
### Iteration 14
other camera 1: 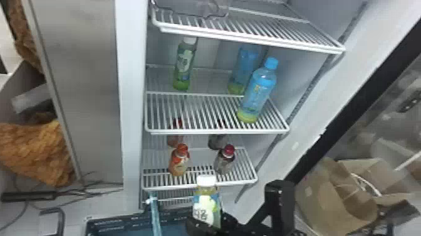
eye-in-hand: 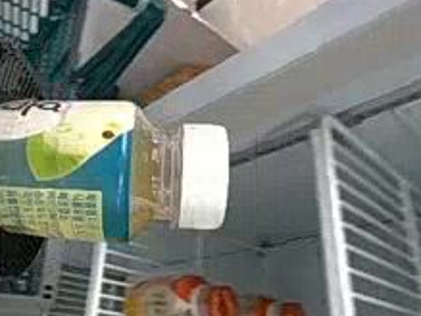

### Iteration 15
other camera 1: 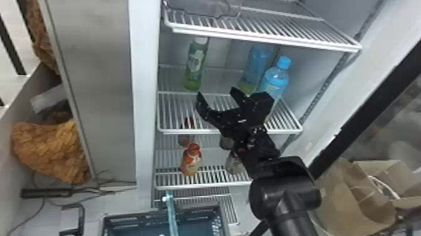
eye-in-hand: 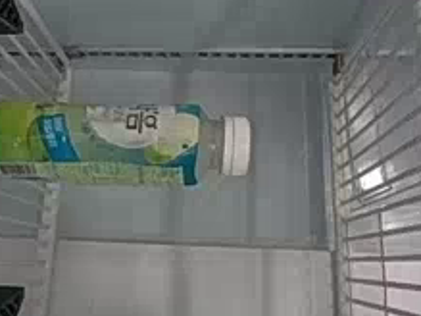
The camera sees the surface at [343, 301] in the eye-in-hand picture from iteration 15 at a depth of thirty-seven centimetres.
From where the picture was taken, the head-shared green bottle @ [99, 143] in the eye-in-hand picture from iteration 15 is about twenty-six centimetres away.
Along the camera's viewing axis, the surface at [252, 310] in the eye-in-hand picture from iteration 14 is fifty-one centimetres out.
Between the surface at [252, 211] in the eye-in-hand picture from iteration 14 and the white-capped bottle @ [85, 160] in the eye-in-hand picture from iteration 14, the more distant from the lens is the surface at [252, 211] in the eye-in-hand picture from iteration 14.
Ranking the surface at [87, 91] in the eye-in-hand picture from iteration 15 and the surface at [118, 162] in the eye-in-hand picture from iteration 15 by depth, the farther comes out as the surface at [87, 91] in the eye-in-hand picture from iteration 15.
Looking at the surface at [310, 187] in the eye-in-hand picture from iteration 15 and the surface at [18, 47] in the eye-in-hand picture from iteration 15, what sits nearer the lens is the surface at [18, 47] in the eye-in-hand picture from iteration 15.
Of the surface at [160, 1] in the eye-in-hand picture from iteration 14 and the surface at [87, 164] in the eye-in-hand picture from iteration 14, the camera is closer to the surface at [87, 164] in the eye-in-hand picture from iteration 14.
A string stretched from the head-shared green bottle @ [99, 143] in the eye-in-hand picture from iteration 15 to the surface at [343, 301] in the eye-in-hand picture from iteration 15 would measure twenty-five centimetres.
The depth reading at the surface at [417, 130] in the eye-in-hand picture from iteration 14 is thirty-nine centimetres.
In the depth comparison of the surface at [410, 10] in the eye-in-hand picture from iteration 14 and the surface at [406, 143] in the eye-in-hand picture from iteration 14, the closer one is the surface at [410, 10] in the eye-in-hand picture from iteration 14.
